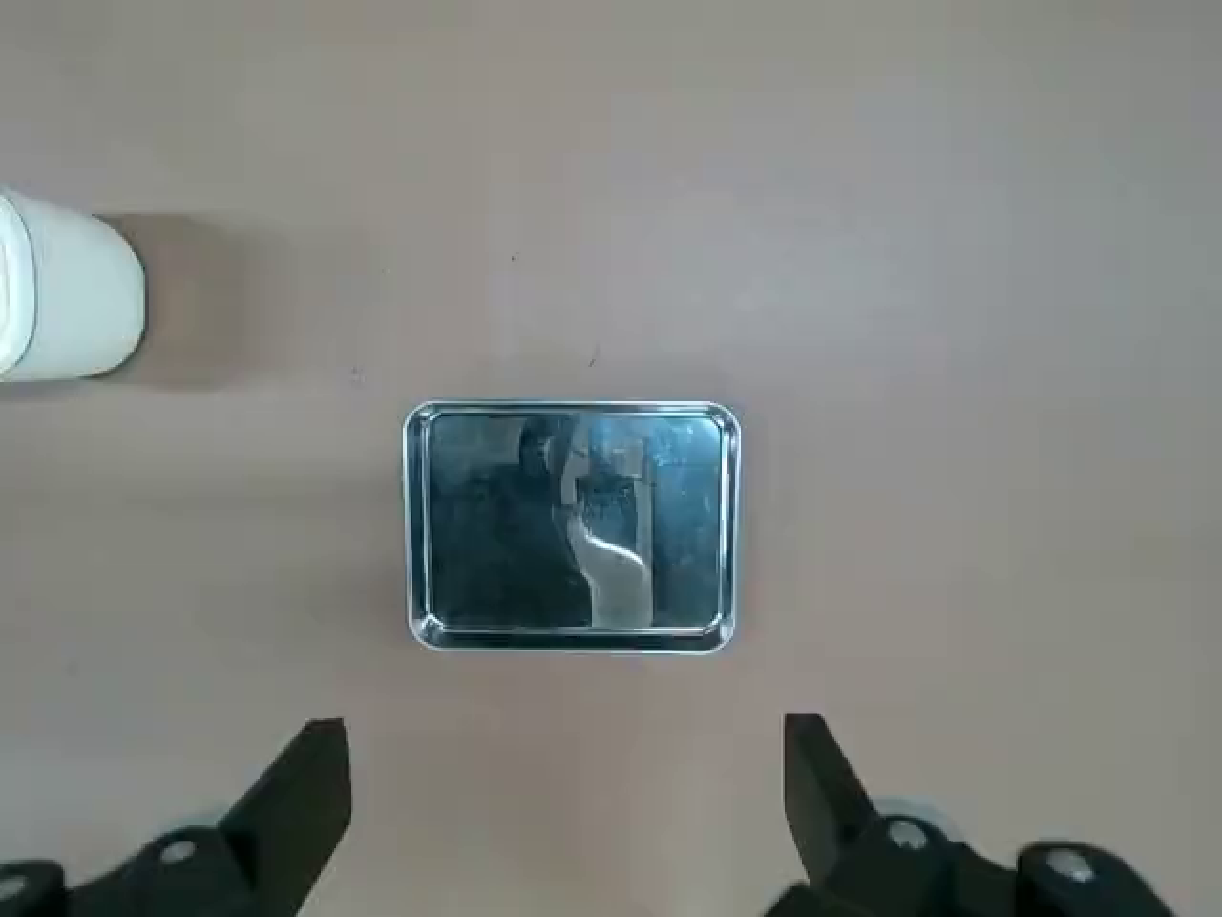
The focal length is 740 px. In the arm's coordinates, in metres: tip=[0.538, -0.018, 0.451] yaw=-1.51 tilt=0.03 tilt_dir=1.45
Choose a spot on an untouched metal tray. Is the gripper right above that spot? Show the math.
Untouched metal tray: pixel (575, 524)
Spot straight below the gripper: (622, 469)
Gap right in the picture ≈ -0.039 m
Gap up in the picture ≈ -0.045 m
Picture right, in the arm's axes = (cos(yaw), sin(yaw)) = (cos(-1.51), sin(-1.51)) = (0.061, -0.998)
Picture up, in the arm's axes = (-sin(yaw), cos(yaw)) = (0.998, 0.061)
Move = gap right × picture right + gap up × picture up = -0.039 × (0.061, -0.998) + (-0.045) × (0.998, 0.061) = (-0.047, 0.036) m
Goal = tip + move = (0.538, -0.018) + (-0.047, 0.036) = (0.491, 0.018) m
Length of the move = √((-0.047)² + 0.036²) = 0.059 m
Lined up (within 0.02 m)? 0.059 ≥ 0.02, so no
